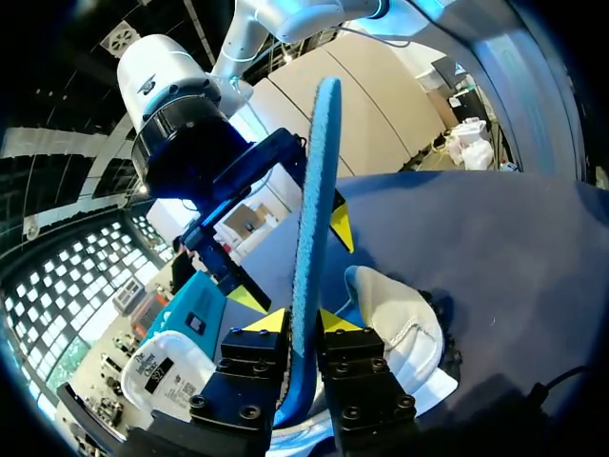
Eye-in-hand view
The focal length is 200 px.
| farther target (pixel column 396, row 263, pixel column 274, row 94) | Pixel column 274, row 94 |
| farther target (pixel column 464, row 253, pixel column 199, row 277) | Pixel column 199, row 277 |
| farther target (pixel column 393, row 220, pixel column 405, row 104) | Pixel column 405, row 104 |
| estimated 3D distance, pixel column 274, row 94 to pixel column 199, row 277 | 1956 millimeters |
